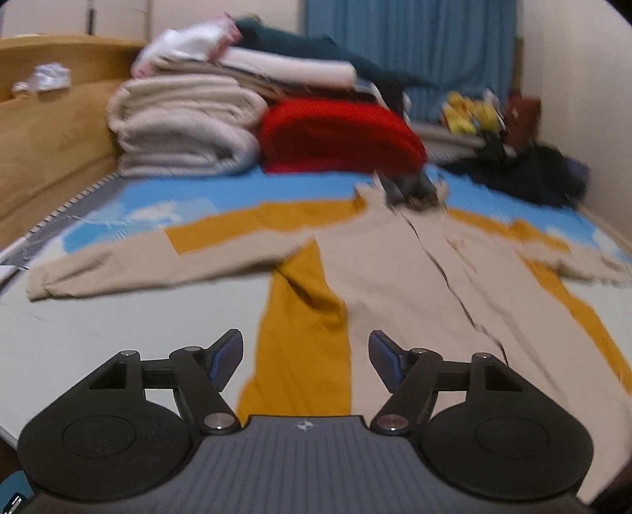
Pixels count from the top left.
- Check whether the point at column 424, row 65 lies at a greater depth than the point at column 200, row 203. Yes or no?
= yes
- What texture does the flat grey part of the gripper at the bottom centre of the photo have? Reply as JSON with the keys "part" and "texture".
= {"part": "flat grey part of the gripper", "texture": "ribbed"}
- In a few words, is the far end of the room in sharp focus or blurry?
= Slightly blurry
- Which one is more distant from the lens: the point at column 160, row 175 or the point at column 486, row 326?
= point at column 160, row 175
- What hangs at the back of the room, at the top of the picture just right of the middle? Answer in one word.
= Curtain
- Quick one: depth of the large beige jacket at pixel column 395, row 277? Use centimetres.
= 43.9
